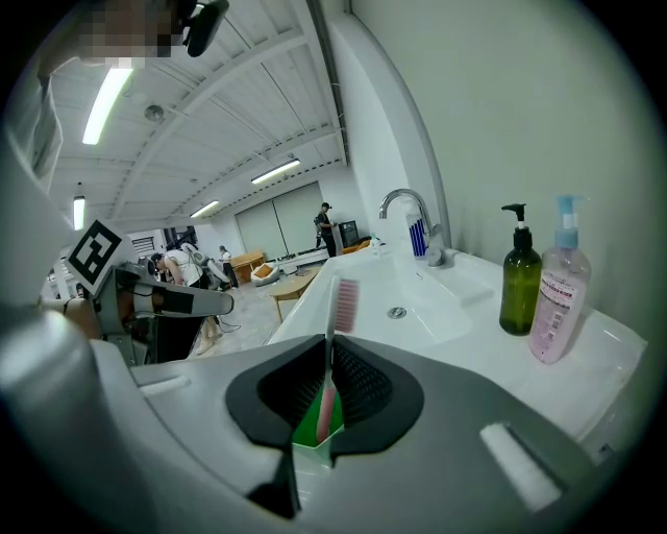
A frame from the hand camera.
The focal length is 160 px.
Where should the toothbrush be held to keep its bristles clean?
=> By the handle, away from the bristles.
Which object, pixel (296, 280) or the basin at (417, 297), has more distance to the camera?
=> pixel (296, 280)
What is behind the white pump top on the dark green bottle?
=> The green bottle's pump is black, not white.
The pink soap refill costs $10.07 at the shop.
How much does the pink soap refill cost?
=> The pink soap refill costs $10.07.
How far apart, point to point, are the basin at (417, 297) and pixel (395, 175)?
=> 682 mm
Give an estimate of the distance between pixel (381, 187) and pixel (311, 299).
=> 1146 mm
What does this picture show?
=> A gripper holds a toothbrush beside a white sink with a faucet and two pump bottles, with people and furniture in the room behind.
